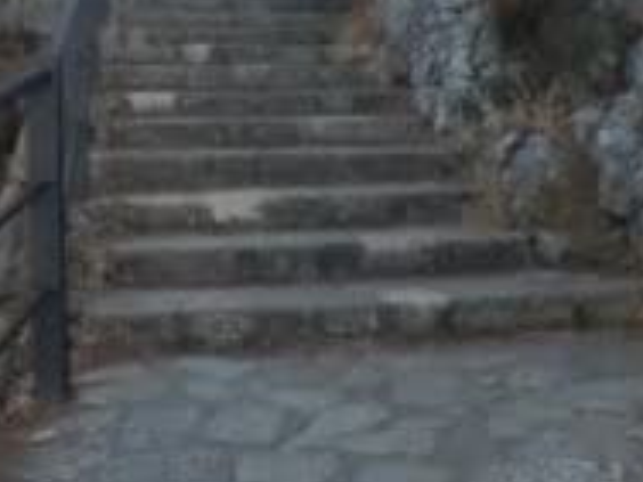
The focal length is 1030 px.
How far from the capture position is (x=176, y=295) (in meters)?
4.35

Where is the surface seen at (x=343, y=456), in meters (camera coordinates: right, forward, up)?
(0.07, 3.04, -0.62)

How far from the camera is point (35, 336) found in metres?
3.43

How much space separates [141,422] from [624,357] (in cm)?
175

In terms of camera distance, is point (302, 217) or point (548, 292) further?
point (302, 217)

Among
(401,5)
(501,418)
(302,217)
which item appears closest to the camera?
(501,418)

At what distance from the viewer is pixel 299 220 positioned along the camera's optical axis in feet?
16.8

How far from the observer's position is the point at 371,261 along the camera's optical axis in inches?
183

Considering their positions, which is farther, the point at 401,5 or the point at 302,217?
the point at 401,5

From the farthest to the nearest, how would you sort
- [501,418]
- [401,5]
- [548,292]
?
[401,5] > [548,292] > [501,418]

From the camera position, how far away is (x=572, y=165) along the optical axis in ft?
16.1

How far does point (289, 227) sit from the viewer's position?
5.09 meters

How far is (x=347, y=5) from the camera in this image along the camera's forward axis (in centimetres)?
828

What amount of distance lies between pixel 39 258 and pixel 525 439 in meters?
1.61

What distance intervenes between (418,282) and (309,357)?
31.7 inches

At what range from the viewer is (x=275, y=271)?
460cm

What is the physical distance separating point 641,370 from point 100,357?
1981mm

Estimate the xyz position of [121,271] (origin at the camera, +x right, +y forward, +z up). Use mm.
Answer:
(-850, 4557, -124)

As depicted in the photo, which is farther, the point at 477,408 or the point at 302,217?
the point at 302,217

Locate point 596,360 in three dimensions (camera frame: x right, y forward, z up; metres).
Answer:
(1.02, 3.76, -0.44)

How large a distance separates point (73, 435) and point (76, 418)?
0.14 m

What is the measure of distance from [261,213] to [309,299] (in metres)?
0.95

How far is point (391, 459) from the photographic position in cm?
300
